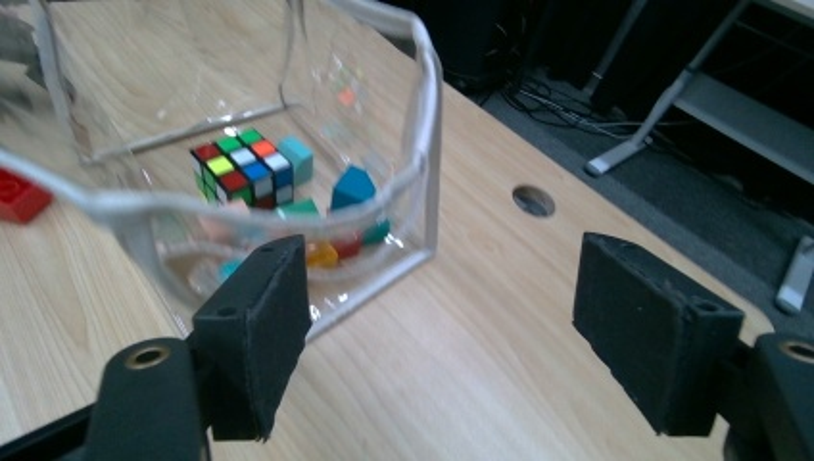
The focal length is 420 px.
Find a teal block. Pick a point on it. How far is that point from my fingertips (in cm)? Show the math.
Where the fingertips would meet: pixel (439, 254), depth ≈ 11.2 cm
Teal block: pixel (354, 189), depth ≈ 31.5 cm
Ahead = object depth − fingertip depth = 31.5 − 11.2 = 20.3 cm
Right of the fingertips ≈ -4.8 cm
Down from the fingertips ≈ -3.8 cm
Total distance = √(ahead² + right² + down²) = √(20.3² + (-4.8)² + (-3.8)²) = 21.2 cm
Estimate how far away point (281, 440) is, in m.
0.25
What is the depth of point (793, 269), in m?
1.48
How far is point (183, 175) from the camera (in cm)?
36.7
